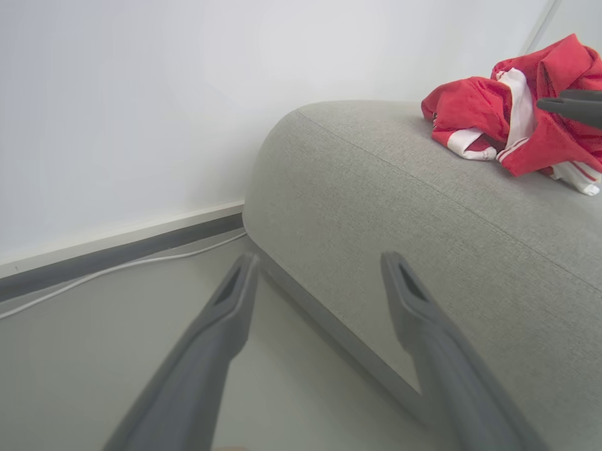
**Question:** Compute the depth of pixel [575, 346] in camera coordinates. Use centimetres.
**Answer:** The depth is 23.7 centimetres.

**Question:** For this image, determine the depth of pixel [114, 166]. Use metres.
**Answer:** Close to 0.473 metres.

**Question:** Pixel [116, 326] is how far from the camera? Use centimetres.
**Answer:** Roughly 46.0 centimetres from the viewpoint.

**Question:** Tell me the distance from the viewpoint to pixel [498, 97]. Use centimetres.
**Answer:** About 34.2 centimetres from the camera.

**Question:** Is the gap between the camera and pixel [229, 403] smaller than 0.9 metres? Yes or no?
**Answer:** Yes

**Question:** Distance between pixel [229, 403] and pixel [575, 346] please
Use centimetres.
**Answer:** About 40.1 centimetres, straight-line.

